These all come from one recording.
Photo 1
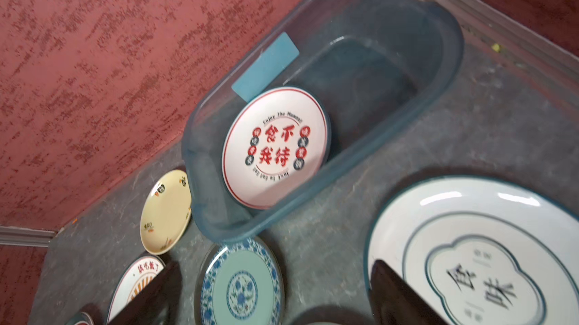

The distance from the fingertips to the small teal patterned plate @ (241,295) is 269 mm.
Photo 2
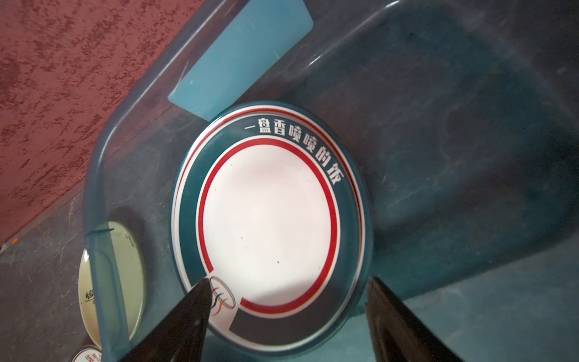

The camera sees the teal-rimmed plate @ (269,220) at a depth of 186 mm.
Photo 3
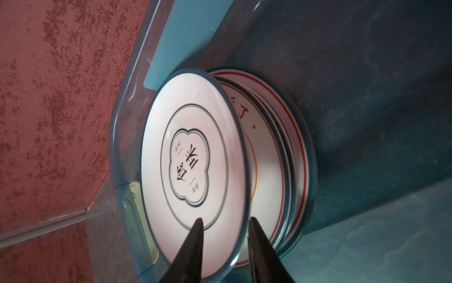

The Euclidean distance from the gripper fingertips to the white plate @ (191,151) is 65 mm.
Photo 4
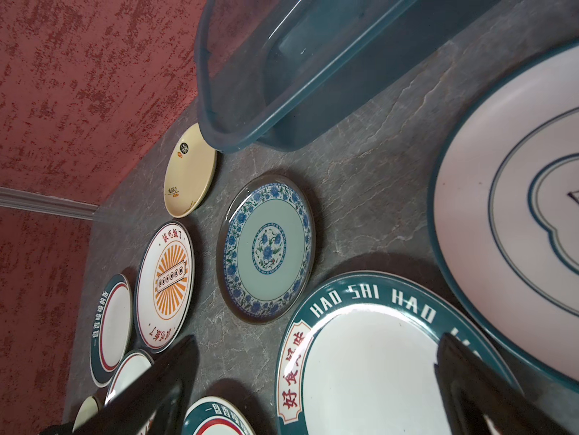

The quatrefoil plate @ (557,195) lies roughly 163 mm from the fingertips.
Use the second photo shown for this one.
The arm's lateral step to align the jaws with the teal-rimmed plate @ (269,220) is 13 mm left.
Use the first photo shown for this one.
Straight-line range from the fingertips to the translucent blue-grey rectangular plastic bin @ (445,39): 253 mm.
